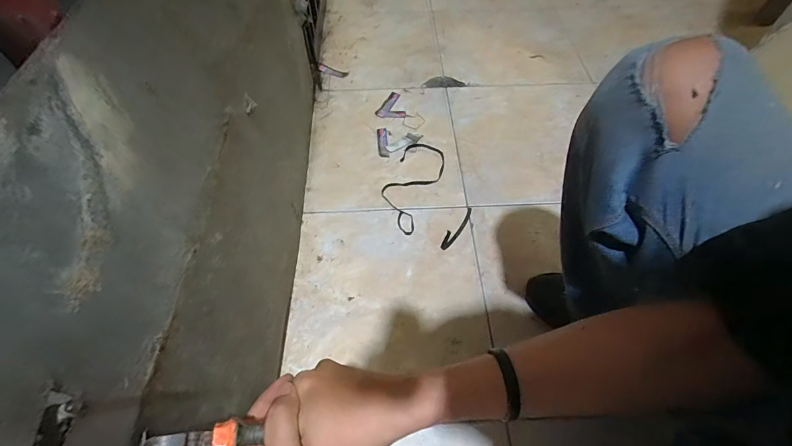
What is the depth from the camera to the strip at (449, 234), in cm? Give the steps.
Opposite edges: (471, 211), (440, 248)
Real span across the view ≈ 9.7 cm
Span in the image = √((471 − 440)² + (248 − 211)²) = 48 px
Focal length ≈ 380 px
Depth = focal length × real span / span in the image = 380 × 9.7 / 48 = 76.8 cm
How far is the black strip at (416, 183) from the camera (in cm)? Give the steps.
Opposite edges: (437, 148), (397, 227)
Real span across the view ≈ 19.6 cm
Span in the image = √((437 − 397)² + (227 − 148)²) = 89 px
Depth = focal length × real span / span in the image = 380 × 19.6 / 89 = 83.7 cm
